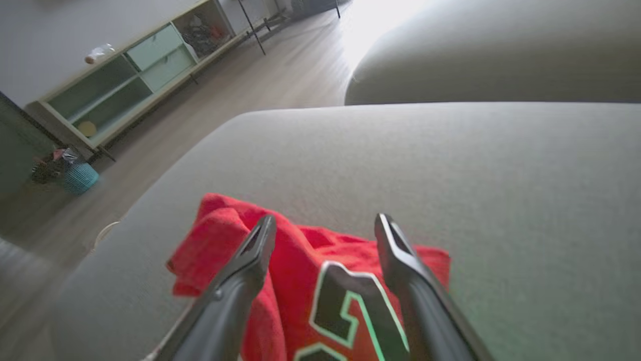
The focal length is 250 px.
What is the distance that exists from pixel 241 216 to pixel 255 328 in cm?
8.5

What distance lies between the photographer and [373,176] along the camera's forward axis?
244 mm

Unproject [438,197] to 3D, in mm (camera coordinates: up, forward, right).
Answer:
(3, 203, 97)

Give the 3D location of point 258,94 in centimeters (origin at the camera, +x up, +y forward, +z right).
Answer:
(70.7, 163.8, -41.6)

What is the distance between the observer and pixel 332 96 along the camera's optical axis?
1.280 m

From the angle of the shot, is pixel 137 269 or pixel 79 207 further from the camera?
pixel 79 207

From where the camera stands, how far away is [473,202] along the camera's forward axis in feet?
0.624

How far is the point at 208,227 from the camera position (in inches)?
7.04

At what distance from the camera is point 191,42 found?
84.97 inches

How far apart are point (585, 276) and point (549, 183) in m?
0.072

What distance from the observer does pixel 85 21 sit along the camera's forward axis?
166.6 centimetres

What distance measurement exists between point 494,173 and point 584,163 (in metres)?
0.062

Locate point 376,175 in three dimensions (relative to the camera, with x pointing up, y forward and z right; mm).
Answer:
(25, 245, 55)

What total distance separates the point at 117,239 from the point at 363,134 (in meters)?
0.391

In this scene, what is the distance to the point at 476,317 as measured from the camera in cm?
14.4

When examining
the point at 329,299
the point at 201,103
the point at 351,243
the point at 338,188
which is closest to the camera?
the point at 329,299

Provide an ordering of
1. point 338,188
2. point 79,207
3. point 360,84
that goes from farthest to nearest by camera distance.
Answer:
1. point 79,207
2. point 360,84
3. point 338,188

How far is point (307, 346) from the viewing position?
0.435 feet

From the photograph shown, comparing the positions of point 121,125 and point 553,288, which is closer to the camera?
point 553,288

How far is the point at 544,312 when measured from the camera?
134mm

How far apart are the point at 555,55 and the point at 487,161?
0.303 meters

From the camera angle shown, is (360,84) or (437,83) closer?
(437,83)

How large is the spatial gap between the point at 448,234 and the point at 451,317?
0.134 metres
